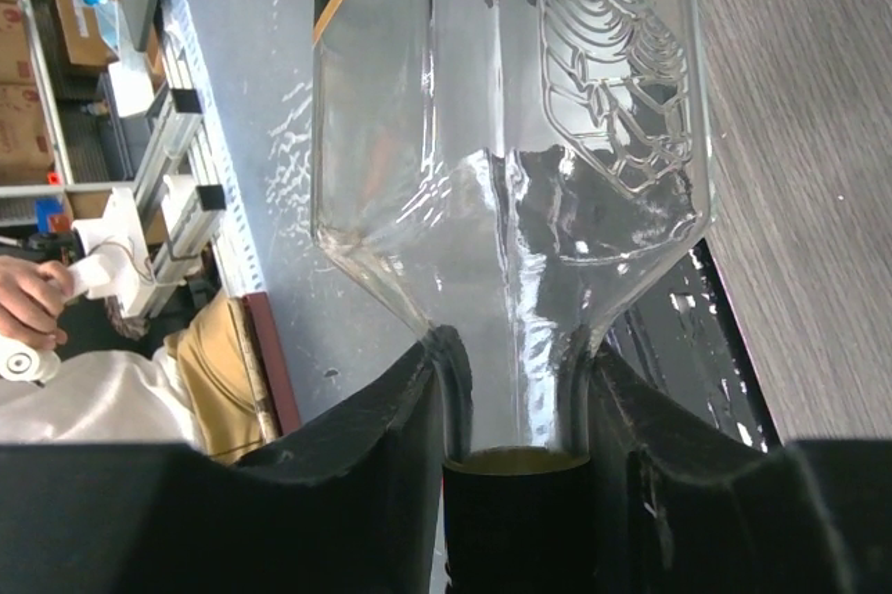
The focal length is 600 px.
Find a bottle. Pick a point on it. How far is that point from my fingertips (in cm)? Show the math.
Where the fingertips would meet: at (511, 341), depth ~ 14.9 cm
Bottle: at (511, 202), depth ~ 10.6 cm
Forward = object depth - fingertip depth = 10.6 - 14.9 = -4.3 cm
Right of the fingertips ~ 0.1 cm
Down from the fingertips ~ -3.0 cm
Straight-line distance = sqrt(forward**2 + right**2 + down**2) = sqrt((-4.3)**2 + 0.1**2 + (-3.0)**2) = 5.2 cm
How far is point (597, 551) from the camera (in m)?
0.104
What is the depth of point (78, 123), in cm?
339.5
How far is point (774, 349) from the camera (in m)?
0.248
